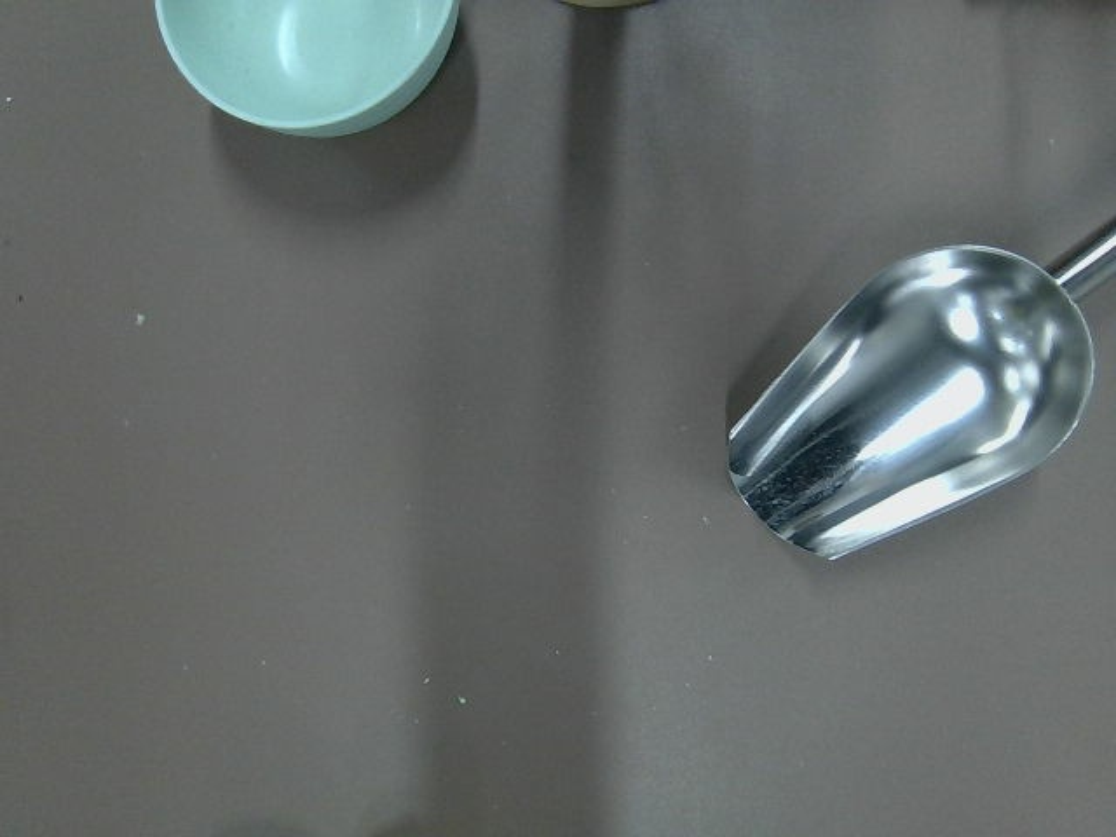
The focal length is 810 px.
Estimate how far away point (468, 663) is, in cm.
38.0
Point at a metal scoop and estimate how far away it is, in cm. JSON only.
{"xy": [907, 401], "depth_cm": 33.5}
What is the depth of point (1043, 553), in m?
0.35
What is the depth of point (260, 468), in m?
0.39
